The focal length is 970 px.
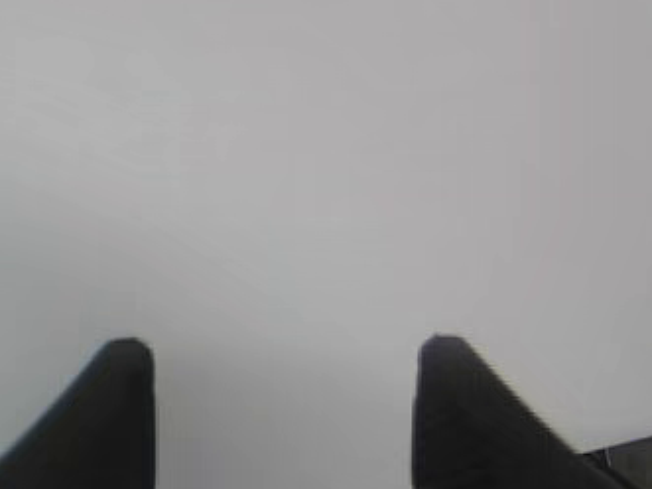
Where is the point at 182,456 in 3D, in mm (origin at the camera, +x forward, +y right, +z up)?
(323, -47, -69)

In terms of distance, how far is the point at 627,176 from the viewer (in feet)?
1.19

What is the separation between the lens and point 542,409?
0.36 m

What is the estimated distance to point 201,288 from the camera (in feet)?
1.05

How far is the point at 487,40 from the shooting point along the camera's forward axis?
0.34m

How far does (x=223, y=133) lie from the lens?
319 mm

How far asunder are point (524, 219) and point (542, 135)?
3.1 centimetres

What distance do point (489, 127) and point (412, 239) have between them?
0.05m

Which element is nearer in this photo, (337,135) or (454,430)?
(454,430)

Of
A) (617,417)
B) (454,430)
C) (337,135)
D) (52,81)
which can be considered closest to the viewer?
(454,430)

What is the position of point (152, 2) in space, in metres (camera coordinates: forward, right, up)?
(0.309, -0.057, 0.079)

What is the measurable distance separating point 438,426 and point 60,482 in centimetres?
4.2

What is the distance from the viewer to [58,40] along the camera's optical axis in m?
0.30

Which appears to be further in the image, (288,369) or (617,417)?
(617,417)

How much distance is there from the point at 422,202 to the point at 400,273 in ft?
0.09

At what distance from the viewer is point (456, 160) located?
34.2 cm

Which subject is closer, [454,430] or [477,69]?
[454,430]

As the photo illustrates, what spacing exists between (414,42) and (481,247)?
0.08m

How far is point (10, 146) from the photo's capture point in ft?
0.98

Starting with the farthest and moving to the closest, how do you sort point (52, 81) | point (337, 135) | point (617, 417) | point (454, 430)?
point (617, 417) → point (337, 135) → point (52, 81) → point (454, 430)

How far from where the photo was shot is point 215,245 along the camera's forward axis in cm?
32.1

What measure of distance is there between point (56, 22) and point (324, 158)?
9.9 cm

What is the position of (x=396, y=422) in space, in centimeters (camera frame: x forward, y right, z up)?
(34.3, 2.4, -6.1)
